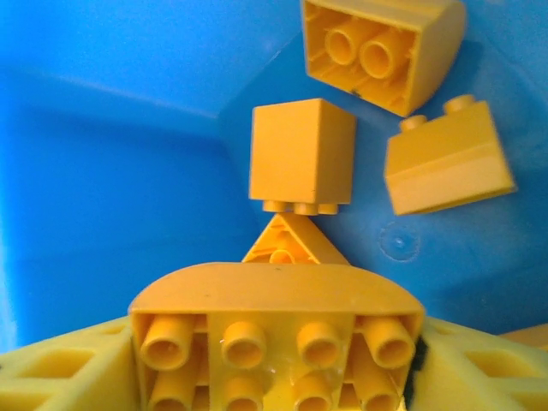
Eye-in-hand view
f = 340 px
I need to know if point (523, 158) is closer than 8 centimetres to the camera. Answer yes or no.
No

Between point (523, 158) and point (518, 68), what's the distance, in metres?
0.030 metres

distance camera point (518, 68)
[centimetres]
10.8 centimetres

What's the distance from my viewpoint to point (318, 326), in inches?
2.7 inches

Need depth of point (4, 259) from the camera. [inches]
3.7 inches

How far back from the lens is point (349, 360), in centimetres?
7.7 centimetres

